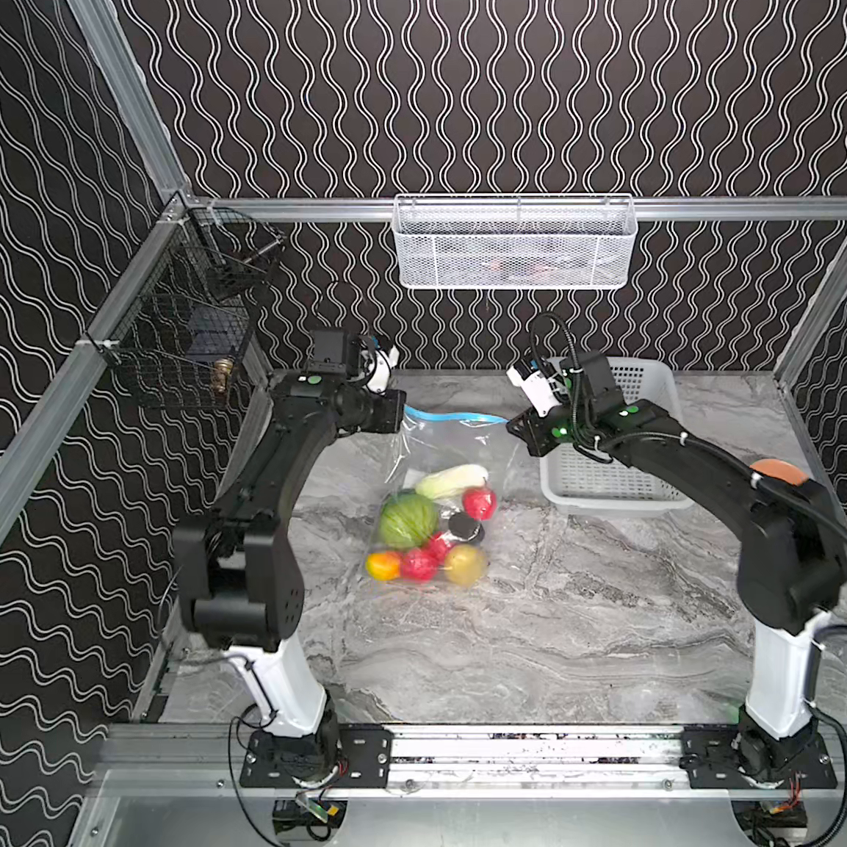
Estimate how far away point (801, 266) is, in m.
1.054
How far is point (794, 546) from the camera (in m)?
0.558
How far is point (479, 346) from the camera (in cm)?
122.5
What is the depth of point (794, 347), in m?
1.189
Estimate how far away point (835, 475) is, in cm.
109.4
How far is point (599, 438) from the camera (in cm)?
68.9
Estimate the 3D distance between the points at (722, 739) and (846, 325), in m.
0.792
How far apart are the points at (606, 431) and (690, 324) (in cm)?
60.3
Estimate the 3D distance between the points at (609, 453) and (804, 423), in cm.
74.6
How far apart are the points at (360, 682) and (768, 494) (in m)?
0.642
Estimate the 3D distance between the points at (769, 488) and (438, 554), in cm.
51.6
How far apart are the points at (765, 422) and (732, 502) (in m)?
0.692
